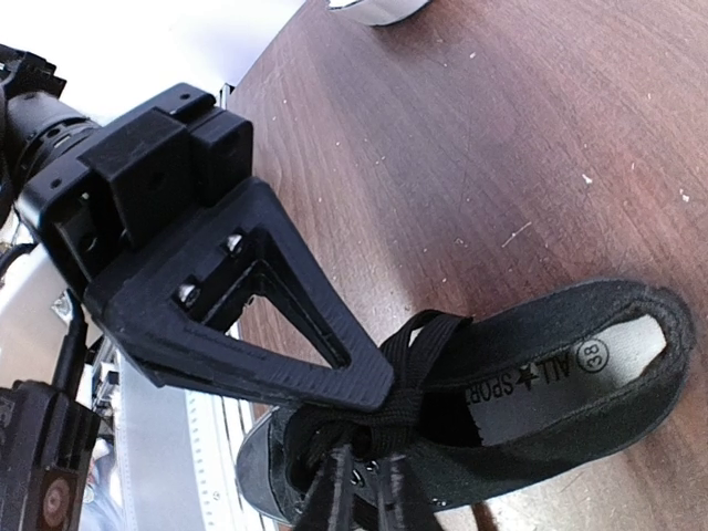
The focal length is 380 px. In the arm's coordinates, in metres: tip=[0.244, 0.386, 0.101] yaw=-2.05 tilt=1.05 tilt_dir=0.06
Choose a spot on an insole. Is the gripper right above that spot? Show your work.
Insole: at (522, 401)
Going straight down, the gripper lands at: (421, 455)
Gap right in the picture ≈ 0.022 m
Gap up in the picture ≈ 0.016 m
Picture right, in the arm's axes = (cos(yaw), sin(yaw)) = (cos(-2.05), sin(-2.05)) = (-0.461, -0.887)
Picture up, in the arm's axes = (-sin(yaw), cos(yaw)) = (0.887, -0.461)
Move = gap right * picture right + gap up * picture up = 0.022 * (-0.461, -0.887) + 0.016 * (0.887, -0.461) = (0.004, -0.027) m
Target = tip + move = (0.244, 0.386) + (0.004, -0.027) = (0.248, 0.359) m
Distance to move = sqrt(0.004^2 + (-0.027)^2) = 0.027 m
Lined up (within 0.02 m)? 0.027 >= 0.02, so no
